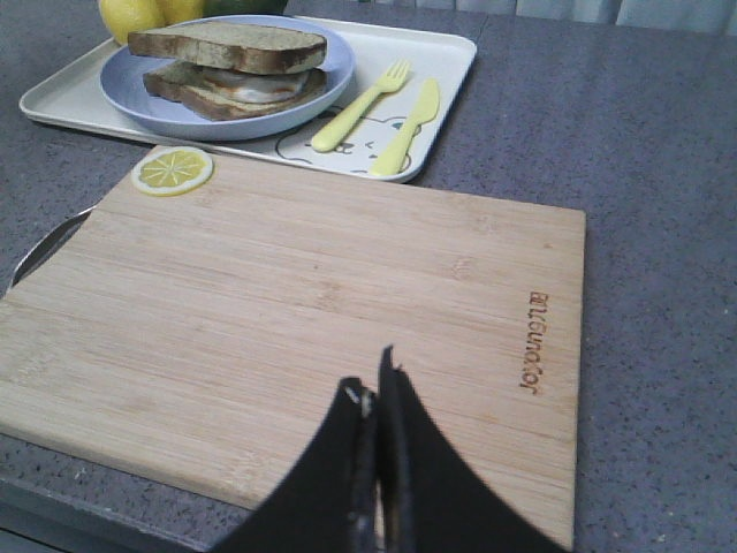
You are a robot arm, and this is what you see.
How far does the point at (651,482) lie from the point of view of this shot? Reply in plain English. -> The range from the camera to the point at (651,482) is 10.6 in.
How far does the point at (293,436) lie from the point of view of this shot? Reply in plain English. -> The range from the camera to the point at (293,436) is 10.7 in.
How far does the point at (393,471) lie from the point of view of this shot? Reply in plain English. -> The range from the camera to the point at (393,471) is 3.1 in.
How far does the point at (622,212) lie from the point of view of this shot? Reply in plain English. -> The range from the camera to the point at (622,212) is 16.2 in.
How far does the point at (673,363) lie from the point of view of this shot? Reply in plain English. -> The range from the camera to the point at (673,363) is 12.4 in.
